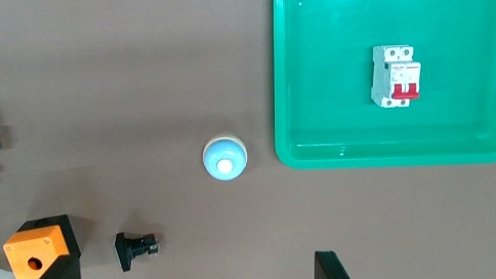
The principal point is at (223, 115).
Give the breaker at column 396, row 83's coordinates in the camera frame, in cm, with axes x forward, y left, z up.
48.2, -21.0, 3.9
